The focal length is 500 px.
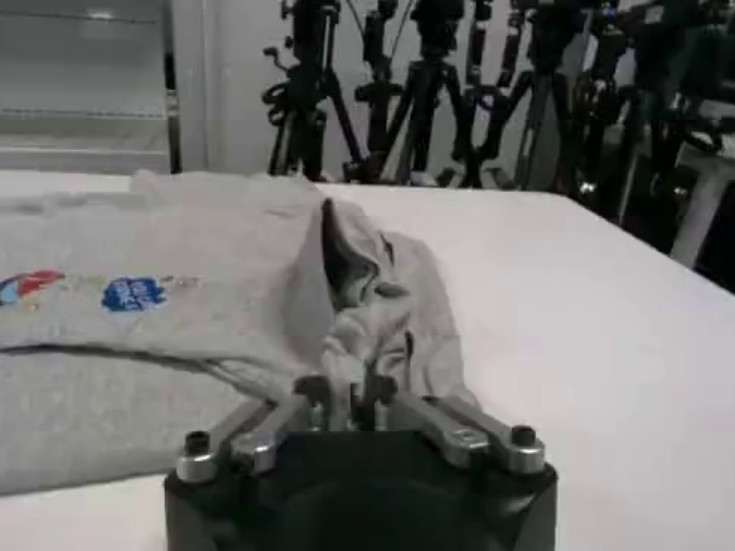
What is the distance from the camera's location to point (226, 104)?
1331mm

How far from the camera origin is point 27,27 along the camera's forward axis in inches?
41.68

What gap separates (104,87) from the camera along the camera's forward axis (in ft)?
3.664

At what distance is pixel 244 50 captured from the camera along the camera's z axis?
129.0 cm

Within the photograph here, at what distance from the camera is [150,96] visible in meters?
1.146

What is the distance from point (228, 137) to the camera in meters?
1.372
